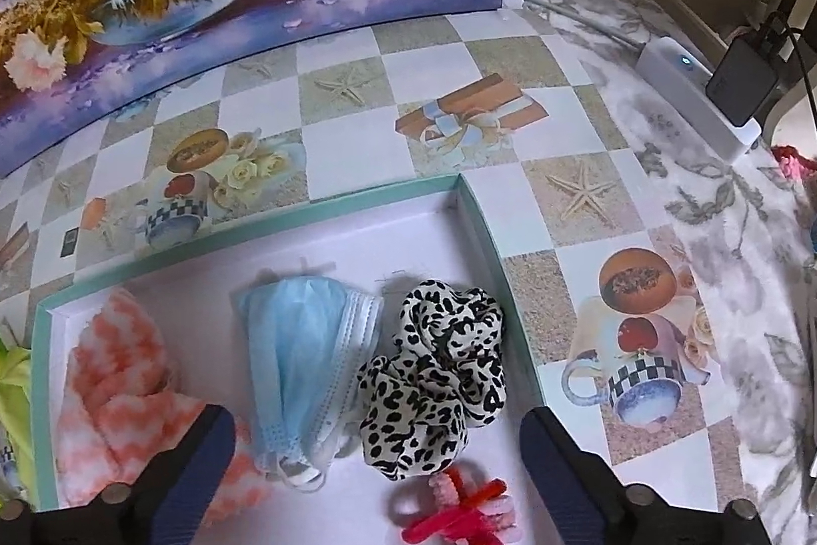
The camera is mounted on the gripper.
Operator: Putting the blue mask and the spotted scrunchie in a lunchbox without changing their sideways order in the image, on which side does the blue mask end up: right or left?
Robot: left
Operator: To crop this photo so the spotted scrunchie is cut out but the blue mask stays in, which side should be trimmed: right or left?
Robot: right
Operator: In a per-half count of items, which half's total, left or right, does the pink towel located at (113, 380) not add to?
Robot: right
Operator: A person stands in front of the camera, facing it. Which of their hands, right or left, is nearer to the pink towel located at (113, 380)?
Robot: right
